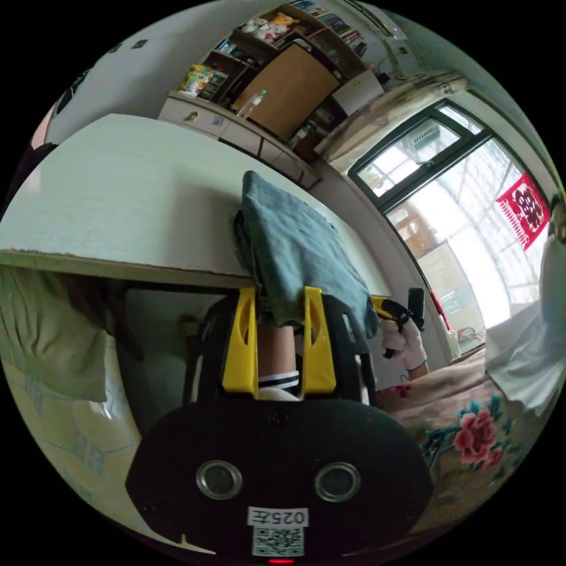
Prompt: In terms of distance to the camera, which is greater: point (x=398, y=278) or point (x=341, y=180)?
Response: point (x=341, y=180)

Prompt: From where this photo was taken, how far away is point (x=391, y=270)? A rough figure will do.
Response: around 896 millimeters

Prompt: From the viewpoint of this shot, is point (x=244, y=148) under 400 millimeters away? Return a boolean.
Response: false

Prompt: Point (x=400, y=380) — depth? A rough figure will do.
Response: around 826 millimeters

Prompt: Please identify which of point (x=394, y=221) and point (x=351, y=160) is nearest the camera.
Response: point (x=351, y=160)

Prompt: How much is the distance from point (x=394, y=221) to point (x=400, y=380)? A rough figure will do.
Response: around 1220 millimeters

